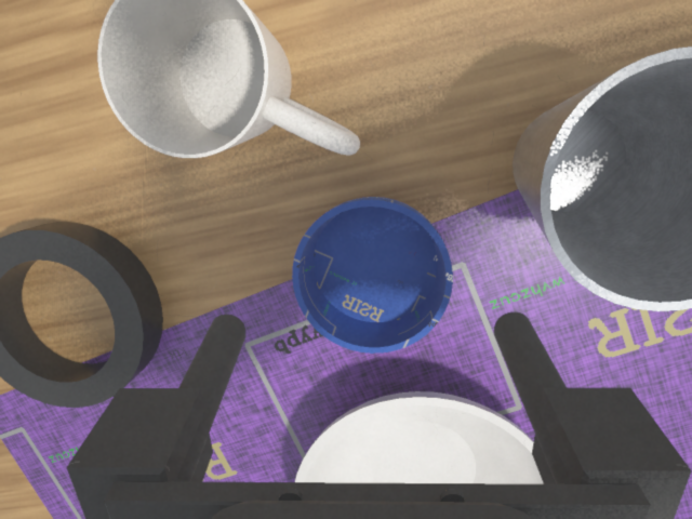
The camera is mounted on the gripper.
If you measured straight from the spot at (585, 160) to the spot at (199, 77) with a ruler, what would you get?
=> 20.2 centimetres
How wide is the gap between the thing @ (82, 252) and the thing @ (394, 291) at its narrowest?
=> 9.3 centimetres
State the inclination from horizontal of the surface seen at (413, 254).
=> 0 deg
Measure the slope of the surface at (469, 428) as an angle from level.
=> 36 deg
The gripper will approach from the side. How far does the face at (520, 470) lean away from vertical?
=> 44 deg
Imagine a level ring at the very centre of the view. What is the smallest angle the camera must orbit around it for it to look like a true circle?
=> 17 deg
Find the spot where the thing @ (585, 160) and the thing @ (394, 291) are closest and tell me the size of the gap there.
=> 4.1 centimetres
